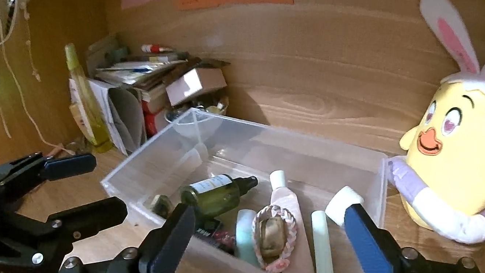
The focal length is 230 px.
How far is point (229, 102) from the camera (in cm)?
39.6
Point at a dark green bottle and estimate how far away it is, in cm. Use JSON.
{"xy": [214, 196], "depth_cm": 22.0}
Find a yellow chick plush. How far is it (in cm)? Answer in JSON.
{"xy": [455, 174], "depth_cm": 15.0}
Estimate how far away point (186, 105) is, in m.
0.341
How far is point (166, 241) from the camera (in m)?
0.078
